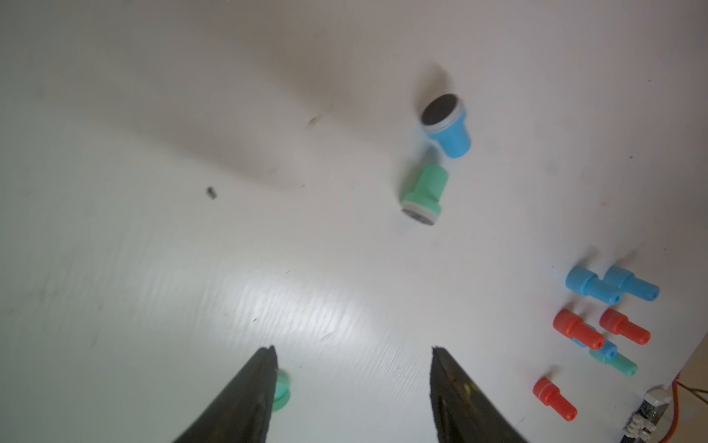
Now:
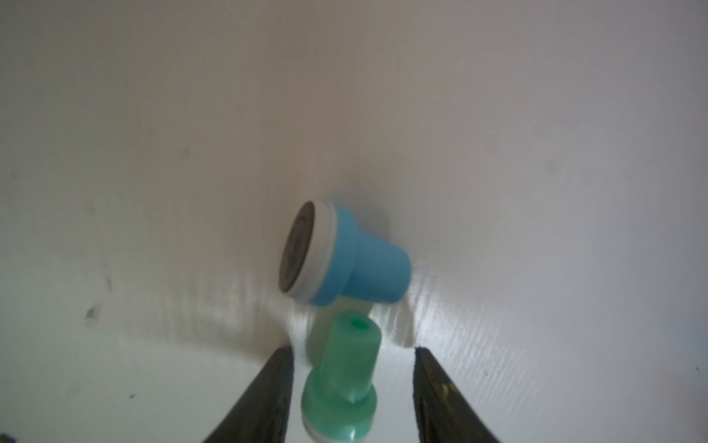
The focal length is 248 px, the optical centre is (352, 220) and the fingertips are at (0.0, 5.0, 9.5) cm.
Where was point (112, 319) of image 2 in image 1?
[321, 128]
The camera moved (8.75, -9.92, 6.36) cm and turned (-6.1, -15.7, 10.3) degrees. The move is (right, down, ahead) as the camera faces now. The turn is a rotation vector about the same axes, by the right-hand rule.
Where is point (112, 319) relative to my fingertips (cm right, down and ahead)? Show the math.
Same point in image 1: (321, 128)
Lens distortion: small
With the camera's turn undone = (321, 128) rotated by (6.1, 15.7, -10.3) degrees = (370, 98)
Disparity in x = 370 - 112 = 258 px
Pixels from centre = 370 - 352 = 18 px
Depth = (focal length * move right - pixels from centre * move ahead) / disparity = (248 * 8.75 - 18 * 6.36) / 258 = (2170 - 114.48) / 258 = 2055.52 / 258 = 8.0 cm
Right of the camera: about -7.8 cm
Down from the camera: about 3.0 cm
Offset = (right, down, depth) - fingertips = (-7.8, 3.0, 8.0) - (0.0, 5.0, 9.5) = (-7.8, -2.0, -1.5) cm
If I closed now, would that point be between the fingertips? no
